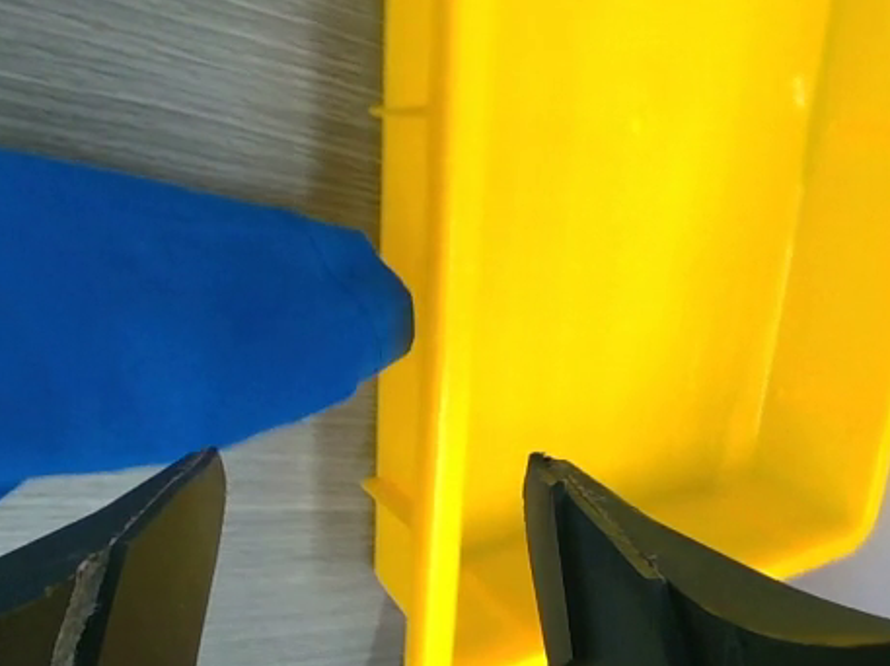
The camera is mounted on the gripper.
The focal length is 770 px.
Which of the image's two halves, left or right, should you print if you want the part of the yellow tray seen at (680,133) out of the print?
Left

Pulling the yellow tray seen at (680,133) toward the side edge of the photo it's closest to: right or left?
Right

